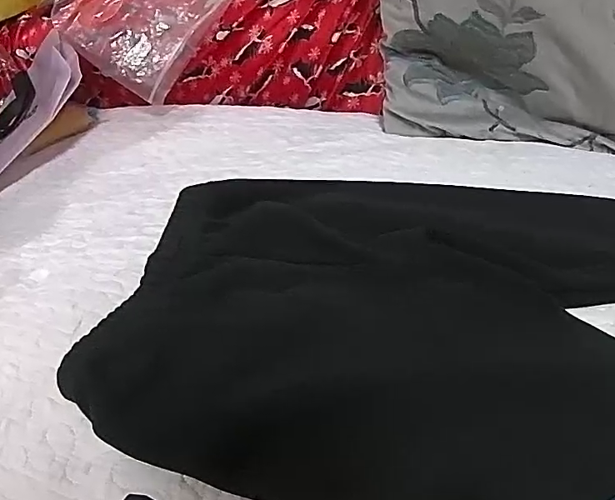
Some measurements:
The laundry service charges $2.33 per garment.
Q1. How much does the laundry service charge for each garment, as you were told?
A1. The laundry service charges $2.33 per garment.

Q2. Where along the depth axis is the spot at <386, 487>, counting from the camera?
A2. 18.9cm

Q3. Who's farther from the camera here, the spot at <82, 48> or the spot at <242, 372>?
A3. the spot at <82, 48>

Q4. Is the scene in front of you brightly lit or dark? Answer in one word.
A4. Bright

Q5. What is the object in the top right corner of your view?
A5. A grey floral pillow

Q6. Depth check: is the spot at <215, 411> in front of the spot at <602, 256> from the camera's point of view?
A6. yes

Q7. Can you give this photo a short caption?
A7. Black garment on a white quilted surface

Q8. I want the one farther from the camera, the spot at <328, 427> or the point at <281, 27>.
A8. the point at <281, 27>

